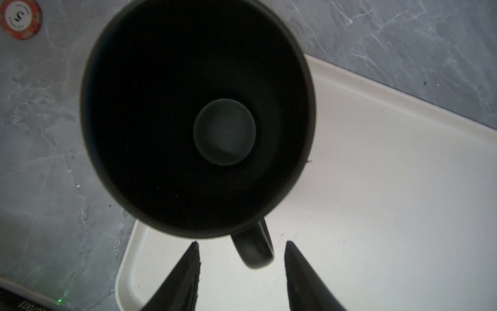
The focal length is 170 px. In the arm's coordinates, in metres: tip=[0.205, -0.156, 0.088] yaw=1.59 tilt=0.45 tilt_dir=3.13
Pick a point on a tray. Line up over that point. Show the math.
Tray: at (377, 188)
Where the gripper would land: (239, 207)
Offset right in the image ≈ 0.131 m
Offset up in the image ≈ 0.017 m
Image right, in the arm's axes = (cos(yaw), sin(yaw)) = (cos(1.59), sin(1.59)) = (-0.019, 1.000)
Image up, in the arm's axes = (-sin(yaw), cos(yaw)) = (-1.000, -0.019)
Move = offset right × image right + offset up × image up = 0.131 × (-0.019, 1.000) + 0.017 × (-1.000, -0.019) = (-0.019, 0.131) m
Goal = tip + move = (0.205, -0.156) + (-0.019, 0.131) = (0.186, -0.025) m
Length of the move = √((-0.019)² + 0.131²) = 0.132 m
Lined up before the move (within 0.02 m)? 0.132 ≥ 0.02, so no
